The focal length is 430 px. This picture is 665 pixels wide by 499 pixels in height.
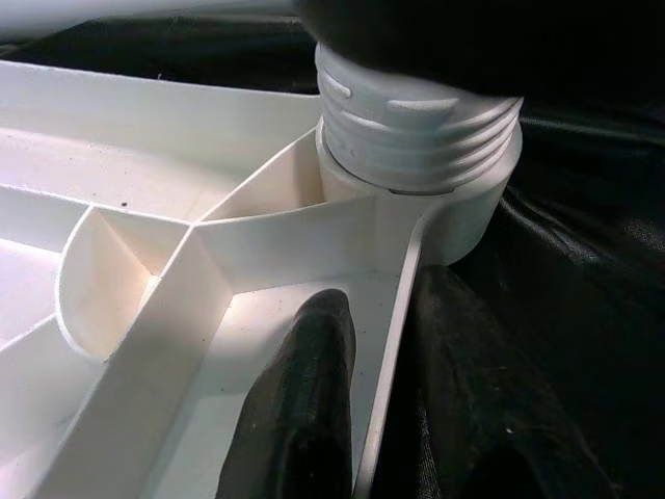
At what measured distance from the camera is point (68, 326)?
0.11 meters

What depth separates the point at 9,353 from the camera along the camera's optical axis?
11.2 centimetres

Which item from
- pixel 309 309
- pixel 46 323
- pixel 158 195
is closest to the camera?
pixel 309 309

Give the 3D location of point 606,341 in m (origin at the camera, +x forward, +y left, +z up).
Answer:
(0.110, -0.072, -0.025)

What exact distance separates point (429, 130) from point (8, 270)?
16.5cm

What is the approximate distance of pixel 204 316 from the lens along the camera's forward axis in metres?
0.13

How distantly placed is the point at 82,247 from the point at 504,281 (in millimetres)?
124

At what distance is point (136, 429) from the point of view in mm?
103

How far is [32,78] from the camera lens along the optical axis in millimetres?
183

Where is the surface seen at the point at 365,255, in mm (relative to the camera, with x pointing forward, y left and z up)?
(126, -9, -2)

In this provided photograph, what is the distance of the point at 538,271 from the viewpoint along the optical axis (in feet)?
0.40

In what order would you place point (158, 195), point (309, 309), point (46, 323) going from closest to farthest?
point (309, 309) → point (46, 323) → point (158, 195)

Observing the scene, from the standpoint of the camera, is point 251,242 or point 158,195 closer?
point 251,242

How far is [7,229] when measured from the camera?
0.522 feet

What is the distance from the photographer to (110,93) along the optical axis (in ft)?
0.54

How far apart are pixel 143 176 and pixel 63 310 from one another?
85 millimetres

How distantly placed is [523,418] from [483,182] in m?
0.06

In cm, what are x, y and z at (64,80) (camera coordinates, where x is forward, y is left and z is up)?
(17.3, 11.2, 7.0)

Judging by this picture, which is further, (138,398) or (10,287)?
(10,287)

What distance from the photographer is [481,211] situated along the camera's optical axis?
107mm

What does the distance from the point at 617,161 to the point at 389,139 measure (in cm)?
10.6

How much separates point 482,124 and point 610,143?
0.319 ft

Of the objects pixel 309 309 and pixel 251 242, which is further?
pixel 251 242
